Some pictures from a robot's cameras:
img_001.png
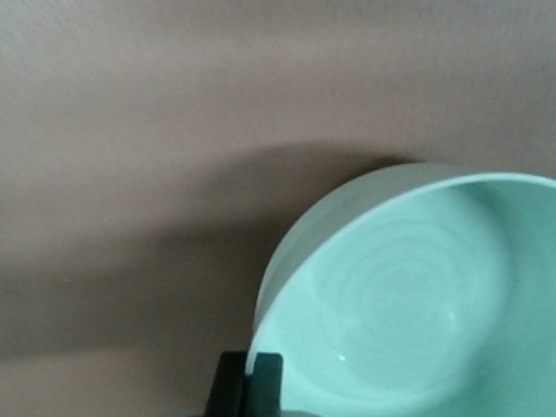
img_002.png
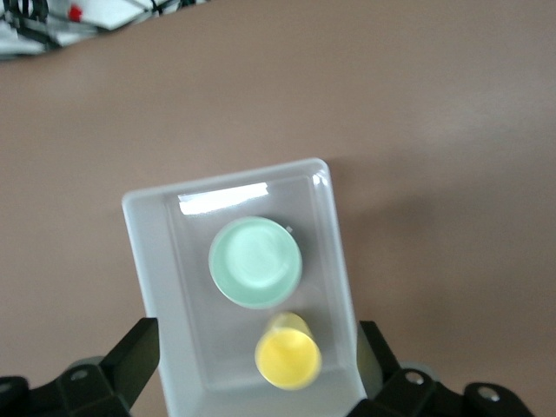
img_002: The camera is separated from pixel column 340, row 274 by forty centimetres.
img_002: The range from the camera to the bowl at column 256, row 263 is forty-nine centimetres.
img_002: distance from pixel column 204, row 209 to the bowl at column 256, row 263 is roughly eleven centimetres
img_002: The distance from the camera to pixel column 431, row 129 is forty-seven centimetres.
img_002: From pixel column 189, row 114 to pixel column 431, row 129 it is thirty-five centimetres.
